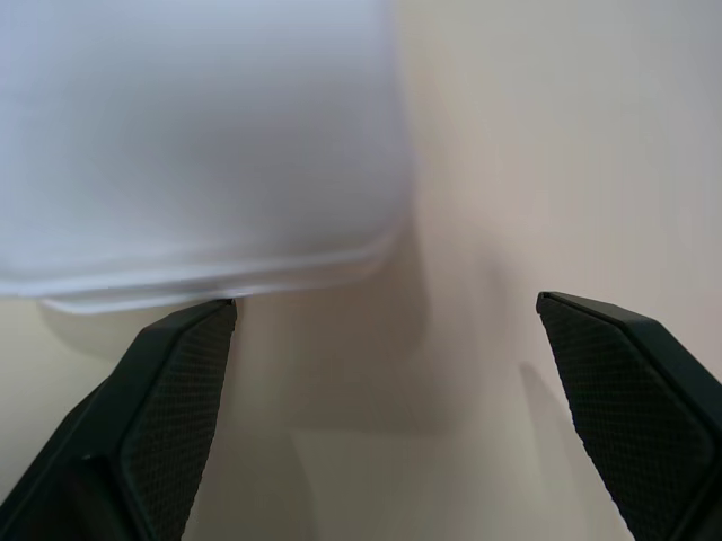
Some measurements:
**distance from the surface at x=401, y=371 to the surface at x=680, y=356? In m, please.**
0.057 m

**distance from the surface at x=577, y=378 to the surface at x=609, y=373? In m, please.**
0.012 m

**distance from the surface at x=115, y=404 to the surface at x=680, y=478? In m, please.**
0.077 m

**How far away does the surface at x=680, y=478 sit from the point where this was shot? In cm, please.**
6.0 cm

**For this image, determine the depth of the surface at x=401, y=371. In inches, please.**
4.2 in

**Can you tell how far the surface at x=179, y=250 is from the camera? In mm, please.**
89 mm

